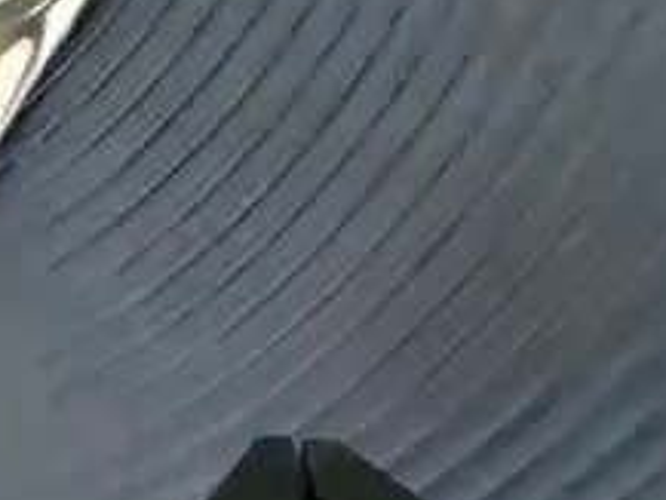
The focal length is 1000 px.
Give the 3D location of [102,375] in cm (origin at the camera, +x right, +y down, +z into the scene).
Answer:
(-3.3, 1.8, 13.7)

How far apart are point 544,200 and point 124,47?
0.194 feet

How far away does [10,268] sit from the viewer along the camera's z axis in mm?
141

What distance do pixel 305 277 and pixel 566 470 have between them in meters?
0.040

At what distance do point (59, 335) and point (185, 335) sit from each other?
0.065 ft

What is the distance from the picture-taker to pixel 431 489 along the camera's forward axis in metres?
0.125

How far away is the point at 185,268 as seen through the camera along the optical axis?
133mm

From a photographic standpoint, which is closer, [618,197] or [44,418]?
[618,197]

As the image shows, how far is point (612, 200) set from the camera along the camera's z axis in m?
0.120

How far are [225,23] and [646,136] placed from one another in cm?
5.4

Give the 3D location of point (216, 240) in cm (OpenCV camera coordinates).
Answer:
(-1.6, -0.1, 13.2)

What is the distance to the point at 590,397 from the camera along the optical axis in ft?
0.395

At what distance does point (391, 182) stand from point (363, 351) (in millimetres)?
21

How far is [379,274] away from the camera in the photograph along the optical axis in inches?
4.99

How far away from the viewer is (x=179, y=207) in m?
0.134

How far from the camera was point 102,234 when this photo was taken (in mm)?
137

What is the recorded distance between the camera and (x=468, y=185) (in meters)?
0.124

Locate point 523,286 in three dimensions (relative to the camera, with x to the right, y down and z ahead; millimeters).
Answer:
(22, 5, 122)

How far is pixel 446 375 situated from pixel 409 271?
0.045 feet
